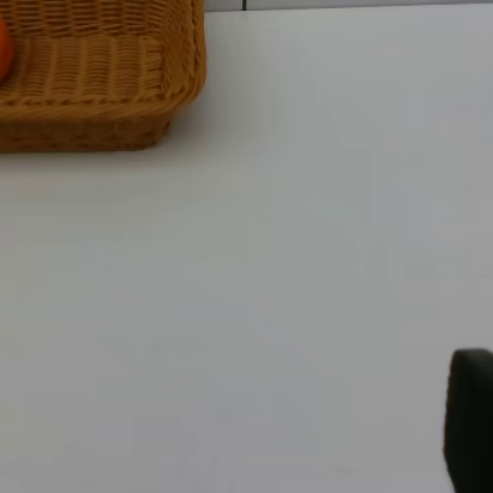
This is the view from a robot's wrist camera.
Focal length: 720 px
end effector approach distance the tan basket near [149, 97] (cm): 38.1
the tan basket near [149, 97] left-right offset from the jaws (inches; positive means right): -0.7
